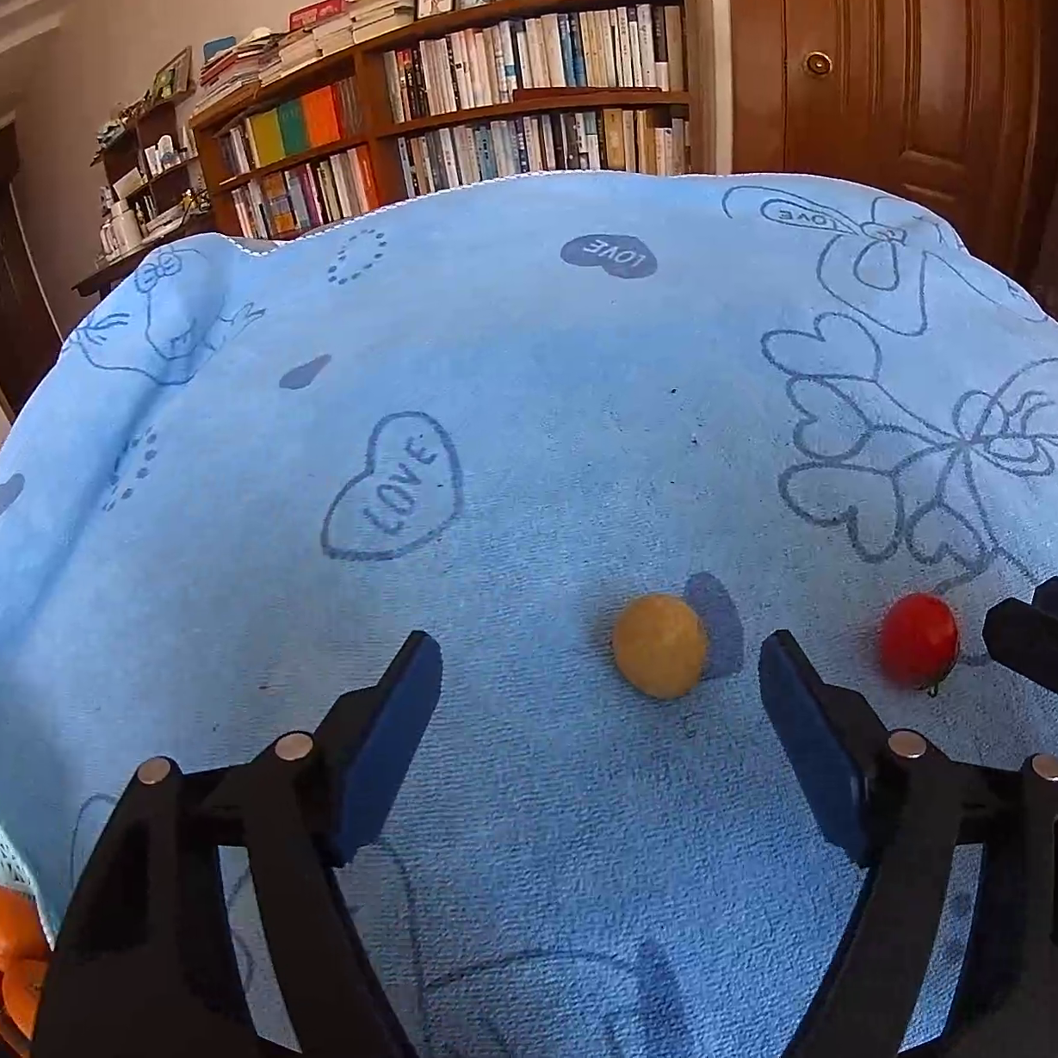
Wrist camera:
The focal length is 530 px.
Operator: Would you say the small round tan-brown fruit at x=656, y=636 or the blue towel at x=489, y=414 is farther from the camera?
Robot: blue towel
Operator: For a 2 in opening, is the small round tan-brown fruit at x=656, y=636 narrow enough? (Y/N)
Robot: Y
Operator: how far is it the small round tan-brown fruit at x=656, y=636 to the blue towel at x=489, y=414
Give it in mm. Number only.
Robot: 134
